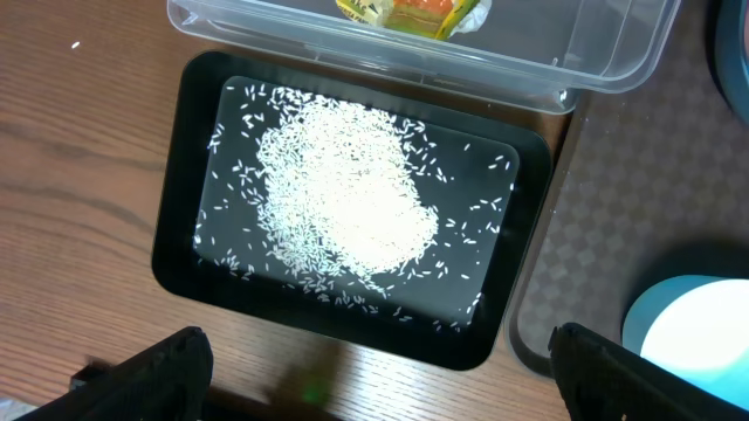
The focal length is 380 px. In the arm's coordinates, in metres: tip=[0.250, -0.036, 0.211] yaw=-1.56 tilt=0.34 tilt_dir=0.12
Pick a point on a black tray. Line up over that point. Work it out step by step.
Black tray: at (457, 349)
Where the gripper would land: (386, 219)
Error right in the image: about 0.060 m
Error up in the image: about -0.106 m
Image right, in the arm's axes = (cos(yaw), sin(yaw)) = (cos(-1.56), sin(-1.56)) = (0.011, -1.000)
Image up, in the arm's axes = (-sin(yaw), cos(yaw)) = (1.000, 0.011)
Move = error right * image right + error up * image up = 0.060 * (0.011, -1.000) + (-0.106) * (1.000, 0.011) = (-0.105, -0.061) m
Goal = tip + move = (0.250, -0.036) + (-0.105, -0.061) = (0.145, -0.097) m
Distance to move = sqrt((-0.105)^2 + (-0.061)^2) = 0.121 m
Lined up already (within 0.02 m)? 0.121 >= 0.02, so no
